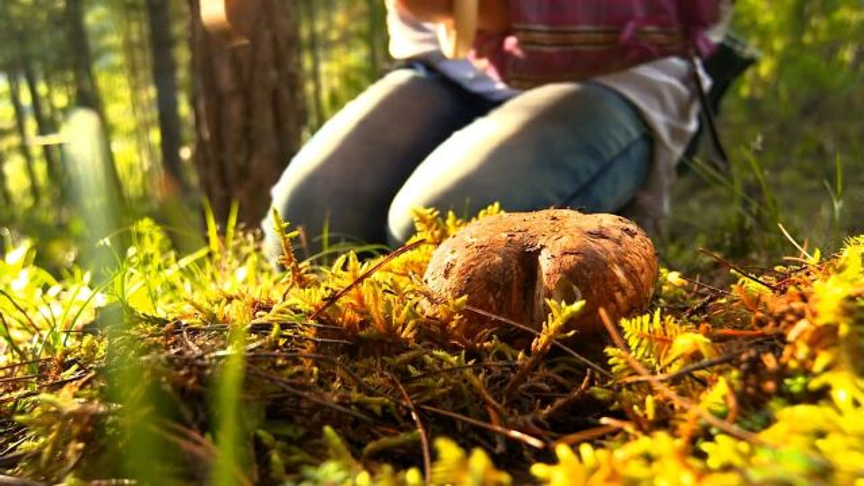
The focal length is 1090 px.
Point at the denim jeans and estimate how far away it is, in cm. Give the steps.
Location: (461, 155)
Edge pixels: (277, 182), (650, 134)
Span in the image = √((650 - 277)² + (182 - 134)²) = 376 px
Actual span ≈ 52.0 cm
Depth = focal length × actual span / span in the image = 1090 × 52.0 / 376 = 150.7 cm
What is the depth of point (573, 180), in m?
1.449
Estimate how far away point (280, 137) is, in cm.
194.8
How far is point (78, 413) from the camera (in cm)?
84.6
